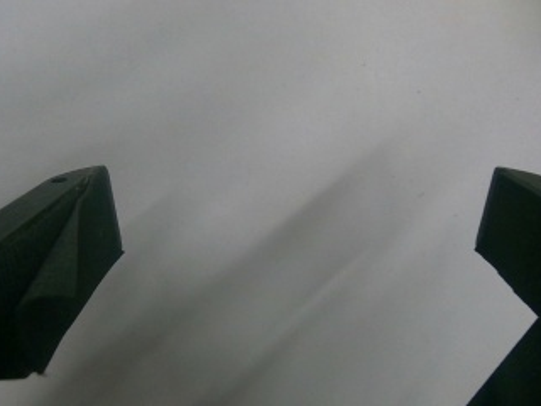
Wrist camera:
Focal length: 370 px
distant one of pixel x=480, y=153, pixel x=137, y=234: Pixel x=480, y=153
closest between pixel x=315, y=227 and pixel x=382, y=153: Pixel x=315, y=227
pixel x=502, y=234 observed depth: 9.1 cm
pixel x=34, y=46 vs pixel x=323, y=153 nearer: Pixel x=34, y=46
